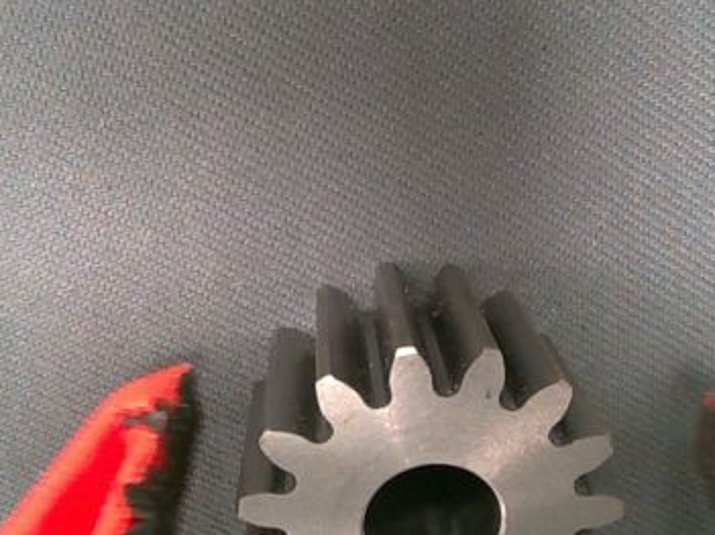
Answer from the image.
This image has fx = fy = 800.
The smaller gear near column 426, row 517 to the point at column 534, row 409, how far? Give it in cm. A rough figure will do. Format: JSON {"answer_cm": 2}
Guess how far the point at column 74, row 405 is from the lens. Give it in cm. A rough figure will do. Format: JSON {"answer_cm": 11}
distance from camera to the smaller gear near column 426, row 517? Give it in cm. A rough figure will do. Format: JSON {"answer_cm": 9}
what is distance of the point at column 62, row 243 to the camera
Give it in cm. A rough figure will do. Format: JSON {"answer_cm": 10}
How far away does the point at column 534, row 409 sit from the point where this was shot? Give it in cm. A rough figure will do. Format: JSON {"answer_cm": 8}
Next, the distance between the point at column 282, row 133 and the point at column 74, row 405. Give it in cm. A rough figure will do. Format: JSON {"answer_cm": 5}
